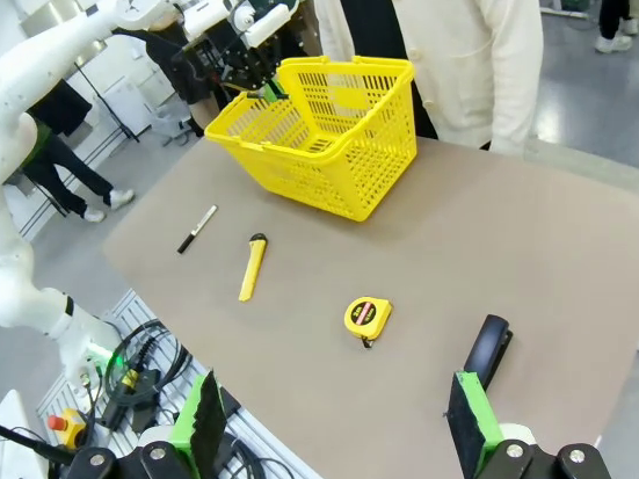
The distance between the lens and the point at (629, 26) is 1.88 m.
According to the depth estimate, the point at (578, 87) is 1.91 m from the camera.
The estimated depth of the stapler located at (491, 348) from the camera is 0.44 m.
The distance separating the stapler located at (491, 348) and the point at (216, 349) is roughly 0.50 m.
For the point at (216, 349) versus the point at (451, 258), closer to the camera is the point at (451, 258).
